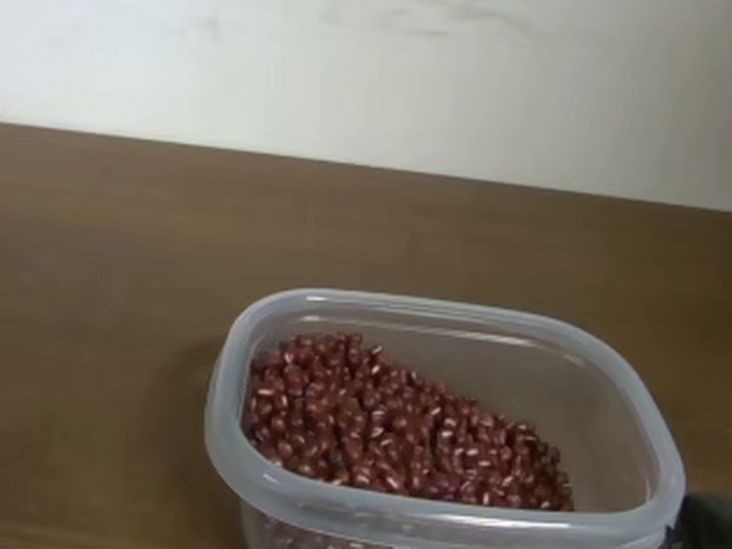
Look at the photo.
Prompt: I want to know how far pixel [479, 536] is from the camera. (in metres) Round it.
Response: The distance between the lens and pixel [479, 536] is 0.23 m.

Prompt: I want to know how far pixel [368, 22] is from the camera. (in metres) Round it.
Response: The distance between the lens and pixel [368, 22] is 0.57 m.

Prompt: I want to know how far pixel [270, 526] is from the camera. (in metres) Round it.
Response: The distance between the lens and pixel [270, 526] is 0.26 m.

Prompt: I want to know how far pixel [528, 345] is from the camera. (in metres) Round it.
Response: The distance between the lens and pixel [528, 345] is 0.32 m.

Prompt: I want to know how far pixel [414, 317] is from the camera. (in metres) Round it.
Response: The distance between the lens and pixel [414, 317] is 0.32 m.

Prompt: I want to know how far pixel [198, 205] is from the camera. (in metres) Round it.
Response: The distance between the lens and pixel [198, 205] is 0.52 m.

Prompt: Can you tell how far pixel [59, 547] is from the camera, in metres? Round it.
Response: The depth of pixel [59, 547] is 0.28 m.

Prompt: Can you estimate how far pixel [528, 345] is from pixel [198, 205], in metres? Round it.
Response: Pixel [198, 205] and pixel [528, 345] are 0.28 m apart.

